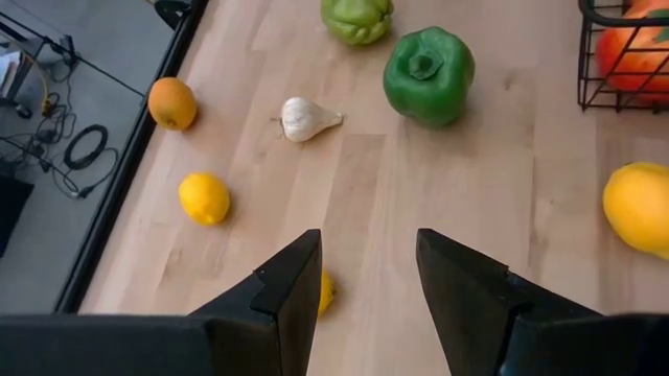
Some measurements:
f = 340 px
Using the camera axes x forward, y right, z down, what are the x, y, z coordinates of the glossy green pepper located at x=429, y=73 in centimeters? (28.6, 7.8, -10.0)
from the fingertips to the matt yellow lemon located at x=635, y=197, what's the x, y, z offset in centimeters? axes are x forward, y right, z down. (12.2, 19.5, -1.5)
